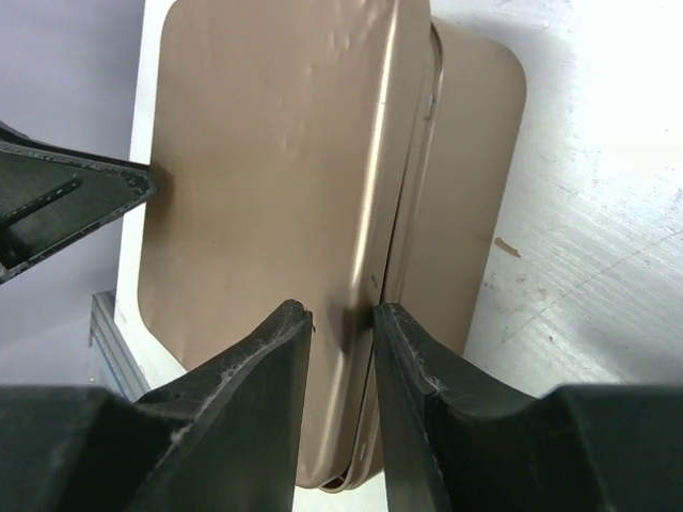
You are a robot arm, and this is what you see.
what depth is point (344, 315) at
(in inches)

5.8 inches

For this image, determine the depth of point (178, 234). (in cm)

23.7 centimetres

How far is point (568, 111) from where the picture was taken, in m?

0.159 metres

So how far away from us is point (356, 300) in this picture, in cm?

14.4 centimetres

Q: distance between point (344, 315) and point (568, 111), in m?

0.105 metres

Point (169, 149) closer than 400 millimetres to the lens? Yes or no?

yes

